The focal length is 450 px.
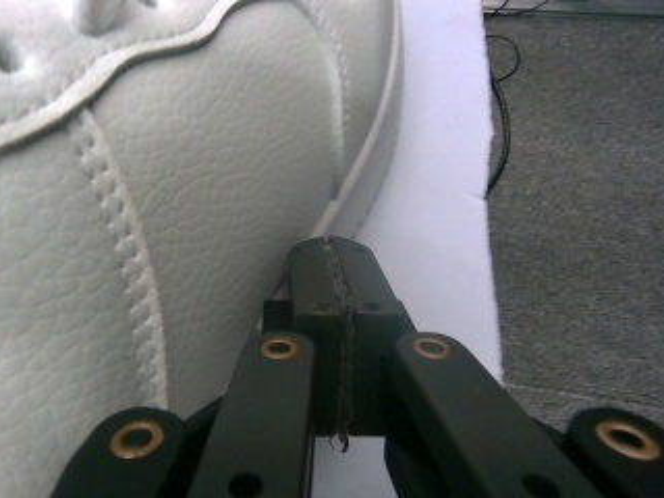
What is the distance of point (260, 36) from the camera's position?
0.376 ft

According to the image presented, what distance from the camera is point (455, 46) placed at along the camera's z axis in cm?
18.7

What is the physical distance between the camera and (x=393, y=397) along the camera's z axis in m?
0.077

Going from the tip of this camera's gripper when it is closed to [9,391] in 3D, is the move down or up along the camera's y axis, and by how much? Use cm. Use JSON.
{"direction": "down", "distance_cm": 1.8}

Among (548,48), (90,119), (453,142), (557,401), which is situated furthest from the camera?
(548,48)

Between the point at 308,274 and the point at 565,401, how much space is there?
79.6 centimetres

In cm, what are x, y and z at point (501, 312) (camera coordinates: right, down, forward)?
(28.9, 10.9, 81.0)

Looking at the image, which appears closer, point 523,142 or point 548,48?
point 523,142

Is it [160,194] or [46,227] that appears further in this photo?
[160,194]

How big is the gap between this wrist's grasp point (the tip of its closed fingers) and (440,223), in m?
0.058

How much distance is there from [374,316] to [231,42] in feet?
0.249

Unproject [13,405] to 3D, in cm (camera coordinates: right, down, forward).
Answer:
(-6.0, 3.0, 7.9)

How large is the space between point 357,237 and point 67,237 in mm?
97

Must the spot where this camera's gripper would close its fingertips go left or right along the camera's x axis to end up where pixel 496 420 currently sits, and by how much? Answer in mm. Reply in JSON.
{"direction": "right", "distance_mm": 23}

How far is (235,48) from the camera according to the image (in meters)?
0.109

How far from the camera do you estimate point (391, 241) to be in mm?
151

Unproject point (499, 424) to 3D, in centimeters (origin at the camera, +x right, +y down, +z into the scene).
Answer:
(2.1, 2.2, 5.9)

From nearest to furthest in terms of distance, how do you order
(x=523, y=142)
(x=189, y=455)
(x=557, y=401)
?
(x=189, y=455) < (x=557, y=401) < (x=523, y=142)

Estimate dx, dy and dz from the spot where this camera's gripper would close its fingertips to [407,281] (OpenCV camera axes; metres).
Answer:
(0.026, 0.002, 0.032)

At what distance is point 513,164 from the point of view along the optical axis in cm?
93.2

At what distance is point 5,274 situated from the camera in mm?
73

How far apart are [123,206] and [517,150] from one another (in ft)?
3.216

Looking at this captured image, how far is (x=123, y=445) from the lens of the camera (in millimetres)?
55

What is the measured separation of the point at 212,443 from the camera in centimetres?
5.3

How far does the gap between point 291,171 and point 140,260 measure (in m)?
0.040

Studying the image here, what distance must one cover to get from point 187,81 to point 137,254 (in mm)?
41

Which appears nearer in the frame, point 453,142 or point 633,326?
point 453,142
